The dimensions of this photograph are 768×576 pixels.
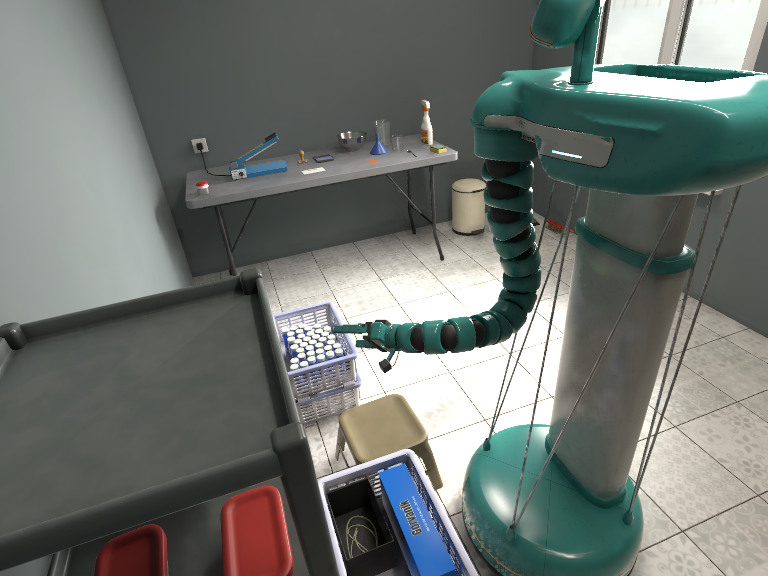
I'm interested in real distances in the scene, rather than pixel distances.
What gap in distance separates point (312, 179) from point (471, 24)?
1.628m

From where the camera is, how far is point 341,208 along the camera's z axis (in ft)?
11.279

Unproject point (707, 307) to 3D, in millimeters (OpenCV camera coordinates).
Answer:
(1755, 106, 2523)

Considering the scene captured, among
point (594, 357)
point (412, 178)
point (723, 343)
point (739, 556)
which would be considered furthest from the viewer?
point (412, 178)

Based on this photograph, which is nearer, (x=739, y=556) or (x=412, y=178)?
(x=739, y=556)

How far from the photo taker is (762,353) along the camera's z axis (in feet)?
7.159

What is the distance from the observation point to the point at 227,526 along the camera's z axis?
73.2 centimetres

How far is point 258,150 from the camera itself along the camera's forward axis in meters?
2.677

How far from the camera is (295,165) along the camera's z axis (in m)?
2.869

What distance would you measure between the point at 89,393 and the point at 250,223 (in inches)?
106.94

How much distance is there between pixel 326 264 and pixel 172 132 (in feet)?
4.164

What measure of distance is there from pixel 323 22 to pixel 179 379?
9.143 ft

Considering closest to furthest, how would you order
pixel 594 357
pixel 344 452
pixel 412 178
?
pixel 594 357, pixel 344 452, pixel 412 178

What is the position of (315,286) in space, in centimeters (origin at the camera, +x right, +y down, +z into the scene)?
(-45.0, -1.0, 305.3)

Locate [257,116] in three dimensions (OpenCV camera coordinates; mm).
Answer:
(-804, -1090, 2956)

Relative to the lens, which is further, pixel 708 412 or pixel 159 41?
pixel 159 41

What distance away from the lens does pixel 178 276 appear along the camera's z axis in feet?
8.889

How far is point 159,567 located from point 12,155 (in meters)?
0.882

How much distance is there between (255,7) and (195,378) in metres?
2.709

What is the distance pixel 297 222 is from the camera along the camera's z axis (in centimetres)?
337.3

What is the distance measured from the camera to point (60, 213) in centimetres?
116.8

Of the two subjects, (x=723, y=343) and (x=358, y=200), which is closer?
(x=723, y=343)

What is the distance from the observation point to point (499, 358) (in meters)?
2.297
